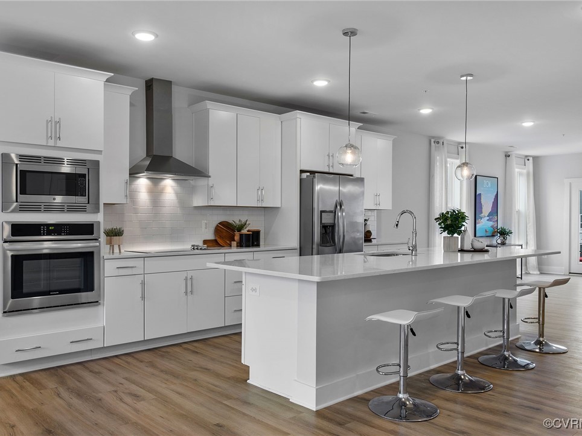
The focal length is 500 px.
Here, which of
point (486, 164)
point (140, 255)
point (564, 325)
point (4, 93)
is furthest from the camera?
point (486, 164)

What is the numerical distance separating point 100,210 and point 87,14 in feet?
5.31

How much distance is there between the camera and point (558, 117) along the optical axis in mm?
7227

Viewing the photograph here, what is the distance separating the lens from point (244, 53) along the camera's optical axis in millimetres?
4413

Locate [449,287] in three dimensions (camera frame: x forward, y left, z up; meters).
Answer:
(4.50, -1.42, -0.62)

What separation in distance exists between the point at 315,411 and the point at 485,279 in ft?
8.71

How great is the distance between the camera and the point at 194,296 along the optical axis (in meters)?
4.95

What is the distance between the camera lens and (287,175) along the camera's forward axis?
236 inches

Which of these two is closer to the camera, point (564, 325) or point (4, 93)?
point (4, 93)

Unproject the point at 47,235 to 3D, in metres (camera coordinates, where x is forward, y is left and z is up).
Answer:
(4.00, 1.97, -0.14)

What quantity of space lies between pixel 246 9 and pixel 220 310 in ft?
9.78

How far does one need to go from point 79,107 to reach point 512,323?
480 centimetres

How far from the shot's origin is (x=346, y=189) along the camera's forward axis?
6.18 metres

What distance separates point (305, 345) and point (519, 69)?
3480 millimetres

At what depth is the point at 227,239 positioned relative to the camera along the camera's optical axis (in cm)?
579

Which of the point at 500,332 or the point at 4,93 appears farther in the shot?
the point at 500,332

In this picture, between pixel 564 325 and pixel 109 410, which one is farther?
pixel 564 325

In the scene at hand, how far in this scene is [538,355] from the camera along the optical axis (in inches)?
181

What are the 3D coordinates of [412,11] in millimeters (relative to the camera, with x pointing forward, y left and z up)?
(3499, -843, 1440)

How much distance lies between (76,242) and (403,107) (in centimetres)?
436

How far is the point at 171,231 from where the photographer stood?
5.40 metres

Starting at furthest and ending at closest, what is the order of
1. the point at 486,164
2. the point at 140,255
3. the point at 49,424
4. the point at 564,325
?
the point at 486,164 > the point at 564,325 > the point at 140,255 > the point at 49,424

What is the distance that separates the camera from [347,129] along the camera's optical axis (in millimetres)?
6491
